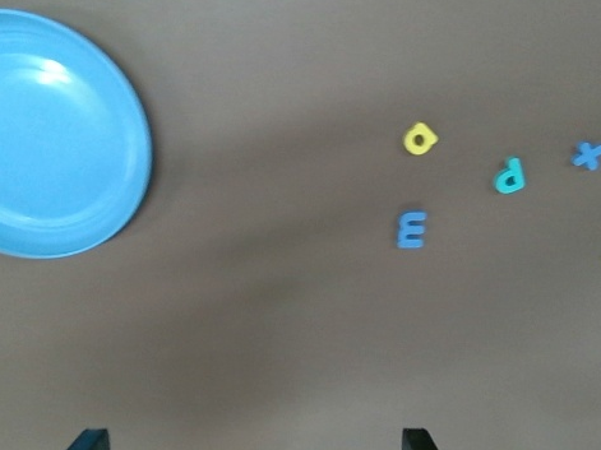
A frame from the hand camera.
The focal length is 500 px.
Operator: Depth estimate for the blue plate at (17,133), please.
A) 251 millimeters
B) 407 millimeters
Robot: B) 407 millimeters
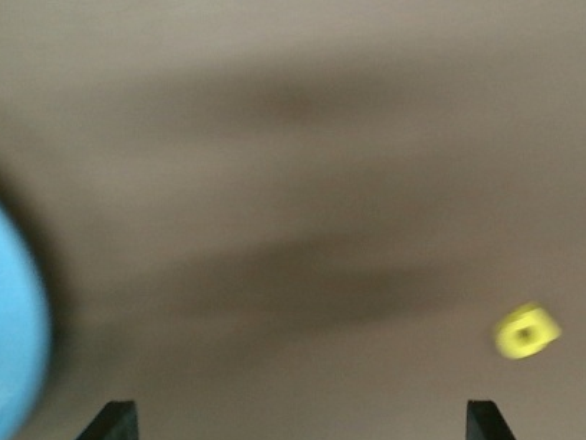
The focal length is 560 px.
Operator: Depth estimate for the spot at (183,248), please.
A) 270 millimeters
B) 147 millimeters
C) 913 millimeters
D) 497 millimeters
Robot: A) 270 millimeters
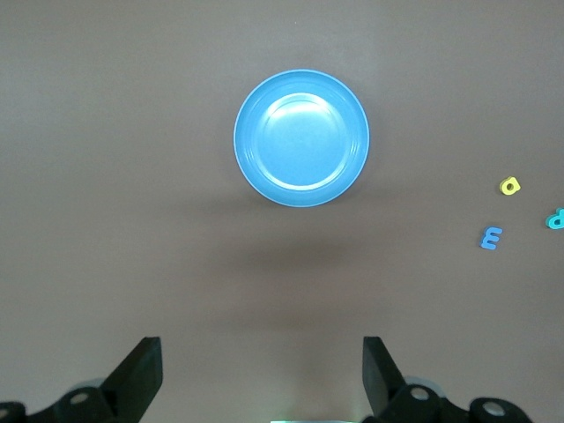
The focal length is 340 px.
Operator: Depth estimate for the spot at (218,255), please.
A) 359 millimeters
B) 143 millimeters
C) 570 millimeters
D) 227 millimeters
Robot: C) 570 millimeters
